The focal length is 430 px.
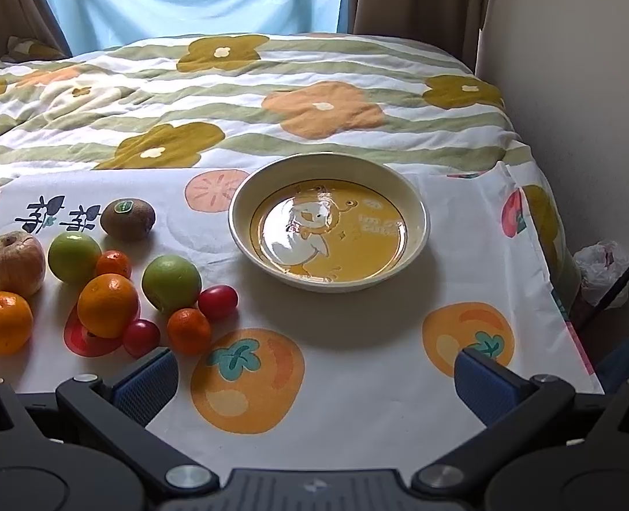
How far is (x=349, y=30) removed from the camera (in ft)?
4.926

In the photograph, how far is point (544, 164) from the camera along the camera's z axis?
108.5 cm

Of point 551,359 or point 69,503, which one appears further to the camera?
point 551,359

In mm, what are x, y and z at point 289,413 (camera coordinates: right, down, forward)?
(-19, 121, 315)

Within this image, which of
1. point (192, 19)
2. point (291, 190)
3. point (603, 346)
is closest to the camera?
point (291, 190)

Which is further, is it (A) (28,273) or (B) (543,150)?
(B) (543,150)

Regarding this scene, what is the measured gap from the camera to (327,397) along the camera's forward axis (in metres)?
0.326

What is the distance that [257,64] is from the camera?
45.30 inches

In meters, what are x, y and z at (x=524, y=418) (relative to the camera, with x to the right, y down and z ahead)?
(0.040, 0.032, 0.072)

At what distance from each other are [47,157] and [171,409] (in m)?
0.848

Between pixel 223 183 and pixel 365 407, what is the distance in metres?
0.312

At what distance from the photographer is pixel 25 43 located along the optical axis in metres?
1.361

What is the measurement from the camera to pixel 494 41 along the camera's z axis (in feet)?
4.174

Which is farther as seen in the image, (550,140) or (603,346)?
(550,140)

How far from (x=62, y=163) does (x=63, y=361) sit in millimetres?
705

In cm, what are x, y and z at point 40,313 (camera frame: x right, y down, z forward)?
(-27.4, 5.9, 36.6)

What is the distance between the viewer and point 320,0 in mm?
1493

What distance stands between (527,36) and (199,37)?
1.063 metres

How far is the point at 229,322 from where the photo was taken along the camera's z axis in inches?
14.63

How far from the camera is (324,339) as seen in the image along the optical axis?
1.191 feet

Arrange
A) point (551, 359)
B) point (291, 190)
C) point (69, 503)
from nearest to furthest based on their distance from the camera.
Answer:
point (69, 503) → point (551, 359) → point (291, 190)

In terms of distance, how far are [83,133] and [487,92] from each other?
42.33 inches

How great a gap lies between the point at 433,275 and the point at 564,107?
0.864m
